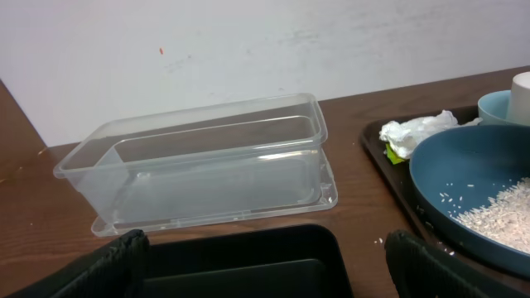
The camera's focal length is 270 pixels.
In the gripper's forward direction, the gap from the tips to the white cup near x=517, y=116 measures 25.0 centimeters.
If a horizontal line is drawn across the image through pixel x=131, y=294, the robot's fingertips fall above it.
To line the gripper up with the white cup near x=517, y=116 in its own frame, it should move 31.6 centimeters to the right and 3.8 centimeters down.
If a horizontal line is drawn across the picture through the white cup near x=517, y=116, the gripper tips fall below it.
